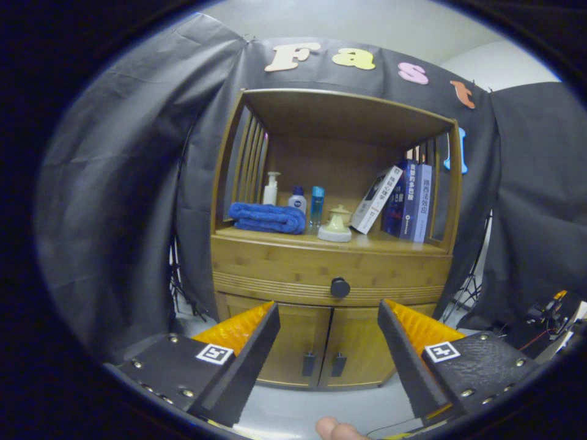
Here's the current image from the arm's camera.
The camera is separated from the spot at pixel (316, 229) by 59.4 centimeters.
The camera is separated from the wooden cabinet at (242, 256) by 40.8 centimeters.
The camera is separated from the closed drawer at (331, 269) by 39.3 centimeters.
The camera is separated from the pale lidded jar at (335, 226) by 43.5 centimeters.
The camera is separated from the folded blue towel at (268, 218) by 45.6 centimeters.
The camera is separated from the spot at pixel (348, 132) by 59.5 centimeters.
